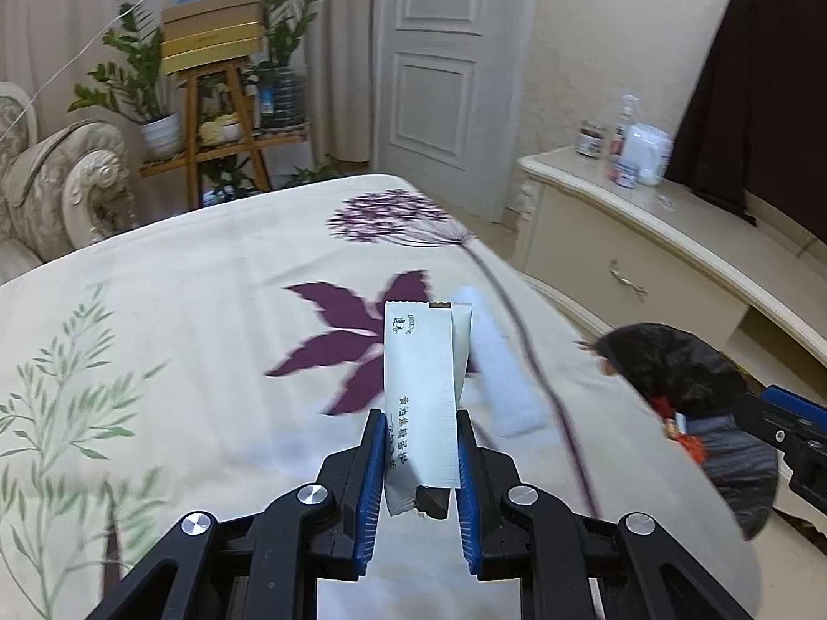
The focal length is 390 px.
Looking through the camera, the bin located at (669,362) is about 15 inches away.
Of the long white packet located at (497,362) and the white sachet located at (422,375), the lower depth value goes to the white sachet.
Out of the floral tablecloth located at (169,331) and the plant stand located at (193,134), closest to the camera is the floral tablecloth.
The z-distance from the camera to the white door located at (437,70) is 58 inches.
